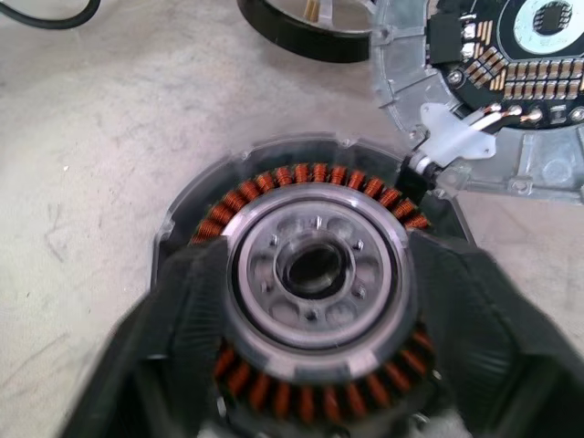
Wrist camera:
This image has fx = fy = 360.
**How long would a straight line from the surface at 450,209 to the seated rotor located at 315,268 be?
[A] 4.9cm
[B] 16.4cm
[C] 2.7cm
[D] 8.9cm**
[A] 4.9cm

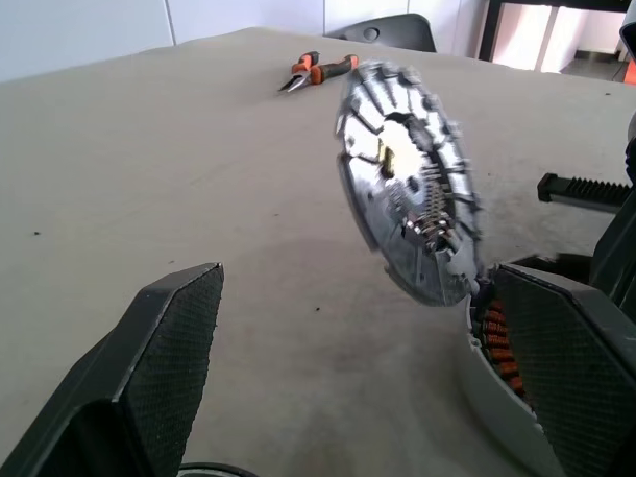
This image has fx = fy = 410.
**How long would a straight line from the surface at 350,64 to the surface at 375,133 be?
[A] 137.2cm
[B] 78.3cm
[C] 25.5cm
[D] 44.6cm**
[D] 44.6cm

